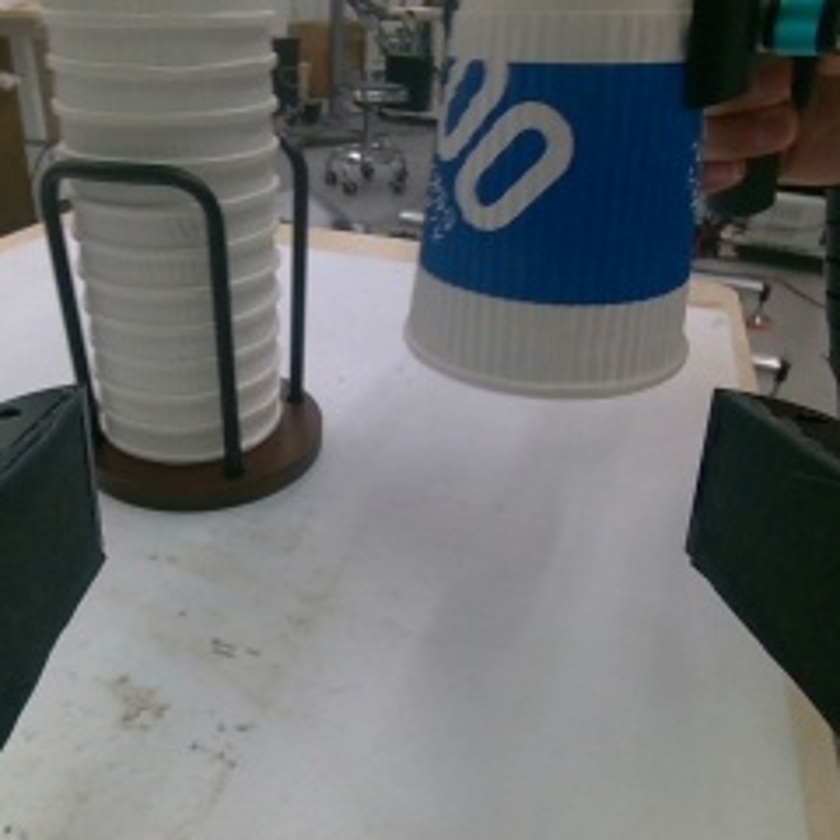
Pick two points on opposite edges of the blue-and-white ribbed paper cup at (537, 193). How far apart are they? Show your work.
Real size ≈ 6.2 cm
Opposite edges: (432, 185), (694, 206)
Size in pixels = √((694 - 432)² + (206 - 185)²) = 263 px
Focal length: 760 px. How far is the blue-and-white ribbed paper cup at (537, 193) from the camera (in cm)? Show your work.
Depth = focal length × real size / size in pixels = 760 × 6.2 / 263 = 17.9 cm
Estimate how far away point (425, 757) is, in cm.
20.5
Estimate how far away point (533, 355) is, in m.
0.185
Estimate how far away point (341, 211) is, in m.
3.055
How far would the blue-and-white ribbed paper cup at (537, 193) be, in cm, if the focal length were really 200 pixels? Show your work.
Depth = focal length × real size / size in pixels = 200 × 6.2 / 263 = 4.7 cm
